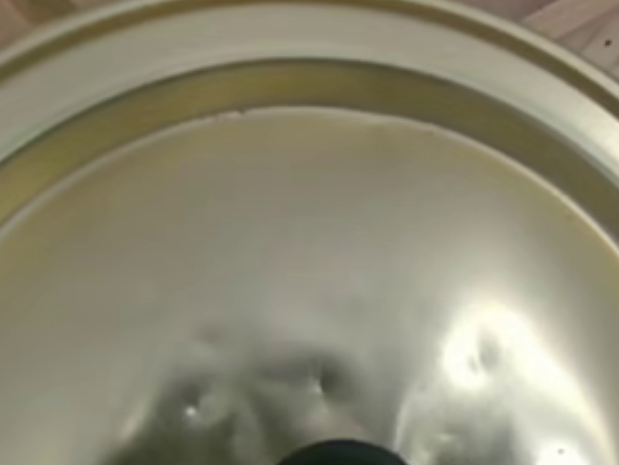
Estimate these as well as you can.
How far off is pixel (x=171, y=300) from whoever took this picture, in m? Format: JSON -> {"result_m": 0.135}
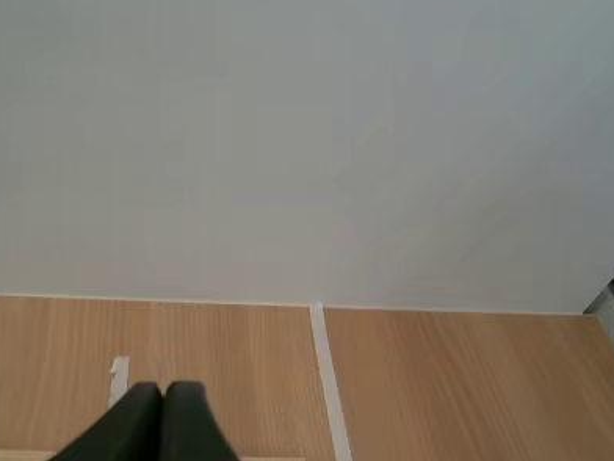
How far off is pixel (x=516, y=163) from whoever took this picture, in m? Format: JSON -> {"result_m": 0.441}
